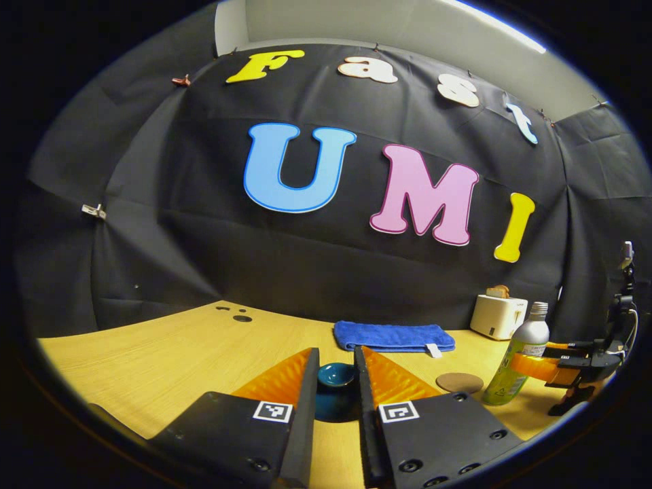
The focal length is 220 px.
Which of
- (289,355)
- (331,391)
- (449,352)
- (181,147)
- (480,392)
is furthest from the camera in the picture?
(181,147)

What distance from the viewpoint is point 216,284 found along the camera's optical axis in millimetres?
689

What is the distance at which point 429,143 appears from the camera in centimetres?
66.6

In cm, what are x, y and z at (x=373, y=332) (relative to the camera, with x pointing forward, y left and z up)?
(52.9, -12.3, -26.3)

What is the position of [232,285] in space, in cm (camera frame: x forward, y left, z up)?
(69.1, 32.0, -15.6)

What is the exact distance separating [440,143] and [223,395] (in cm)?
91.6

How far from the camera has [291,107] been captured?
645 millimetres

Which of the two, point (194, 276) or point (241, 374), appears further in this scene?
point (194, 276)

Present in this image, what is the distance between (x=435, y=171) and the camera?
66.0 cm

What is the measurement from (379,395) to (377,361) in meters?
0.040

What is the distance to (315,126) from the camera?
65.2 cm

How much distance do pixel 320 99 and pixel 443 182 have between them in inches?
22.41

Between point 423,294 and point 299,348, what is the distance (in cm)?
45.3

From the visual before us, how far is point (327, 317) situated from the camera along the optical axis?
0.677 meters

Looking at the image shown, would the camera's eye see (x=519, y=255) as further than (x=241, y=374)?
Yes

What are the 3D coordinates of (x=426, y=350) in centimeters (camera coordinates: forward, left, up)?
(43.9, -24.3, -29.7)

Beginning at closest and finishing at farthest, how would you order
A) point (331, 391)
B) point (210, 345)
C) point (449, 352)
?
1. point (331, 391)
2. point (210, 345)
3. point (449, 352)

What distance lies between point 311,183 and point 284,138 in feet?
0.673

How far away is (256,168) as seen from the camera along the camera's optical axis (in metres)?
0.637

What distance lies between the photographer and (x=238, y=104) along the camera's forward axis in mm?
624

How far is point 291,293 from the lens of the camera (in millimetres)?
681

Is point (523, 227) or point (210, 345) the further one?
point (523, 227)

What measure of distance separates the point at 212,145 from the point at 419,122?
0.766 m
